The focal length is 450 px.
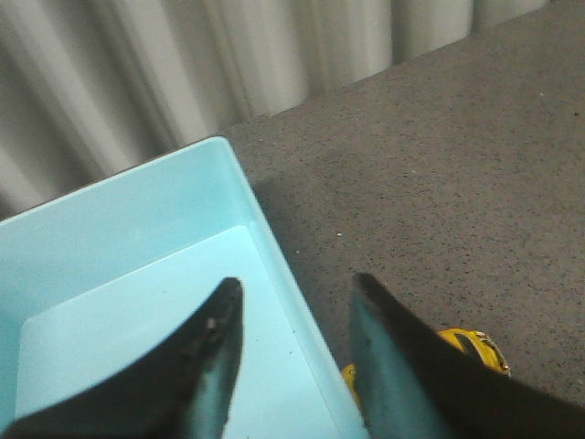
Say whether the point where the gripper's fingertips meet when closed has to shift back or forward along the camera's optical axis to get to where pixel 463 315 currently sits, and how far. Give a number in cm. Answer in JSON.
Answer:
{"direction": "forward", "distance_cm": 20.5}

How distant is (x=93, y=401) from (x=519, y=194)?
400 mm

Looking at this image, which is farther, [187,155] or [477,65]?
[477,65]

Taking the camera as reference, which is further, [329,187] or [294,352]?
[329,187]

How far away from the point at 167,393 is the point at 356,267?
0.311 metres

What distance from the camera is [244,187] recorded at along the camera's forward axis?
30.0 cm

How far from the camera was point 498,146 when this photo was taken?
443mm

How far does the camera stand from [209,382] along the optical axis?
6.4 cm

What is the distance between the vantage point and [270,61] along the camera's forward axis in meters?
0.511

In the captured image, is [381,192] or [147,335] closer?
[147,335]

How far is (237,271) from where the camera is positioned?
383 mm

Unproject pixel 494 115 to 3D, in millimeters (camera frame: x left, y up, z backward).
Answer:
(-213, 90, -480)

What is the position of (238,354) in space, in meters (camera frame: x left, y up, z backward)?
(0.009, -0.025, -0.074)

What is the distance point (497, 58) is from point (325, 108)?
223 millimetres

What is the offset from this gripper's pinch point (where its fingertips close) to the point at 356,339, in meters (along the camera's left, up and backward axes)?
(-0.011, 0.009, 0.037)

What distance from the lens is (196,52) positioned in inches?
19.07

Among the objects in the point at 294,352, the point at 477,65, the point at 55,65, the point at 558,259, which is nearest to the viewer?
the point at 294,352

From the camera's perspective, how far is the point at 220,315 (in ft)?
0.308

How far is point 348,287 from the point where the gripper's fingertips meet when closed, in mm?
246

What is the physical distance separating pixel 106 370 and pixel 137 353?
24 mm

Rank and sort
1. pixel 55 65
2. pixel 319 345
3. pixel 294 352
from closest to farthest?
pixel 319 345 < pixel 294 352 < pixel 55 65

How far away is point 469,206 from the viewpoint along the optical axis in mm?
390

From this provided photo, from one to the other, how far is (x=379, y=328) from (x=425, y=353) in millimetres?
13

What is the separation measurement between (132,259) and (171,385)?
0.353 meters

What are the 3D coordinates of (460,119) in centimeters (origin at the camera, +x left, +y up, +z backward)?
(-17.8, 8.7, -48.1)

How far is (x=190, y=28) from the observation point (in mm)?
469

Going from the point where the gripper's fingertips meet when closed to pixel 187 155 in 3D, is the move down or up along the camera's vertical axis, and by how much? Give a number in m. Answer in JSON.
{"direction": "up", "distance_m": 0.069}
